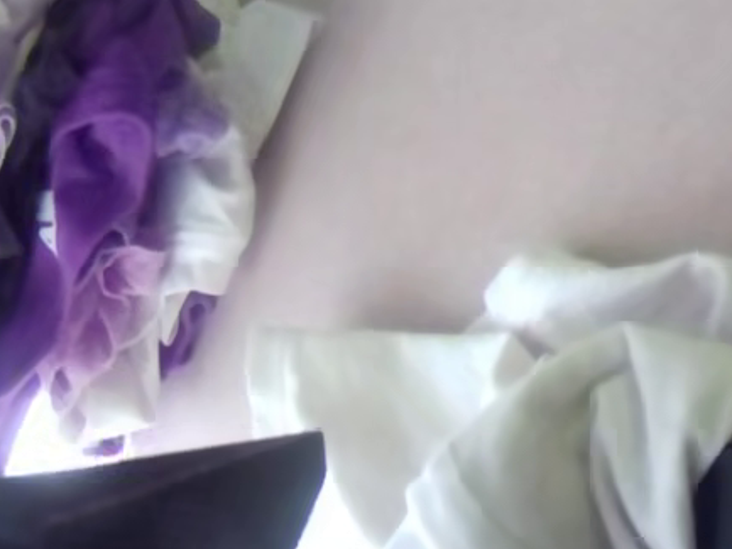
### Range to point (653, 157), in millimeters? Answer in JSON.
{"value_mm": 146}

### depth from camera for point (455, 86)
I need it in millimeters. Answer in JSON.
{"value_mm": 208}

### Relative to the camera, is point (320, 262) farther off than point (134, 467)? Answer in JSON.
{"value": true}

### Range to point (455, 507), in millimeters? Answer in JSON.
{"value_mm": 97}

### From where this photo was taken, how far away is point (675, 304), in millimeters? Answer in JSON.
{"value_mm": 107}

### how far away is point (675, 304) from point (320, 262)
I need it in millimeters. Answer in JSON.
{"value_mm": 168}

